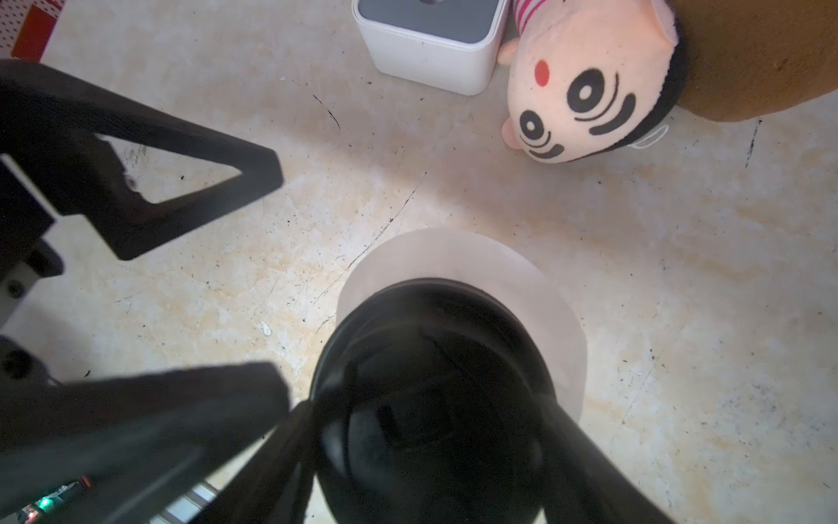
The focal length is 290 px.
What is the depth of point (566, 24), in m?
0.181
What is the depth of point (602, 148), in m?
0.216
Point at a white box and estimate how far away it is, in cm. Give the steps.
Position in the image: (449, 62)
Endpoints: (367, 47), (498, 47)
Size in the image = 498 − 367 = 131 px
Physical size ≈ 11.6 cm
Depth = focal length × physical size / size in the image = 290 × 11.6 / 131 = 25.7 cm
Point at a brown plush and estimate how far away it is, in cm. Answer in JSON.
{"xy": [764, 46], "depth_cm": 18.3}
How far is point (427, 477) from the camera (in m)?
0.085
